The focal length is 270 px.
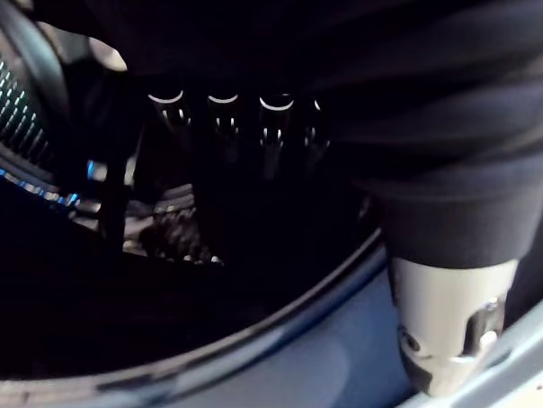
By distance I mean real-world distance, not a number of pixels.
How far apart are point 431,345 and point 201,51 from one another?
0.097 metres

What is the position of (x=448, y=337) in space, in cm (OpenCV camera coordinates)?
(4.1, 3.1, 6.1)

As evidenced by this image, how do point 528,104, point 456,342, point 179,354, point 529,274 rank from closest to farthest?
point 528,104, point 456,342, point 179,354, point 529,274

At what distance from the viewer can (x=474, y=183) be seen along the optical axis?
4.4 cm

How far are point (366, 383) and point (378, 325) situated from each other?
0.020 metres

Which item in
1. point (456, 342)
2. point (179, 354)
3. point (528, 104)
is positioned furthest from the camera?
point (179, 354)

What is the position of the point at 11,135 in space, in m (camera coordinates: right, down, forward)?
(-0.406, -0.106, 0.440)

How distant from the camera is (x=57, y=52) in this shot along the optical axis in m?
0.384

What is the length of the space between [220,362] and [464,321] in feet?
0.209

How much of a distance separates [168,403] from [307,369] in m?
0.041

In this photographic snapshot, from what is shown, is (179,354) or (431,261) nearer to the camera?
(431,261)

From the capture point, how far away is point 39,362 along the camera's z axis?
7.5cm

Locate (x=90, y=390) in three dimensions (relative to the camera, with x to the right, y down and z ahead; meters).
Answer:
(-0.046, 0.048, 0.069)

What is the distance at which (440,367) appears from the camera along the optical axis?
65mm

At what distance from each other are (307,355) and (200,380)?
0.033m

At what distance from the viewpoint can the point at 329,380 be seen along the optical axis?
87 mm

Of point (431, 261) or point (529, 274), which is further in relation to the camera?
point (529, 274)

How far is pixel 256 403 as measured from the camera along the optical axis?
0.079 m

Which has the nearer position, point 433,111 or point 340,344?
point 433,111

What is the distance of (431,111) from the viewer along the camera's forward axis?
42 millimetres

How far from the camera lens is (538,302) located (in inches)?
5.31

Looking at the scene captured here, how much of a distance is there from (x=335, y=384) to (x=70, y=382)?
7.7 cm

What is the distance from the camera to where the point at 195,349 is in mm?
81
